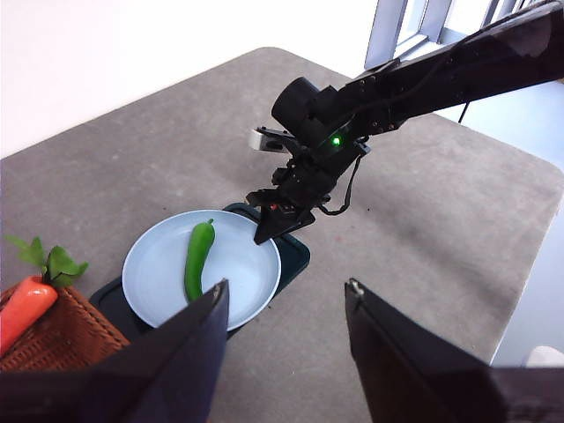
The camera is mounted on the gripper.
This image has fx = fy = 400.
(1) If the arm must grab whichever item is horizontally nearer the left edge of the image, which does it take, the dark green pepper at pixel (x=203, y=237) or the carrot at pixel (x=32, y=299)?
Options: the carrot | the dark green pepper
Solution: the carrot
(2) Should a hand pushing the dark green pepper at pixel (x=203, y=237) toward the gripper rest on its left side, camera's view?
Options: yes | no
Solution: yes
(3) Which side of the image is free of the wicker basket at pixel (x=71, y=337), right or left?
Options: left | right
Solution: right
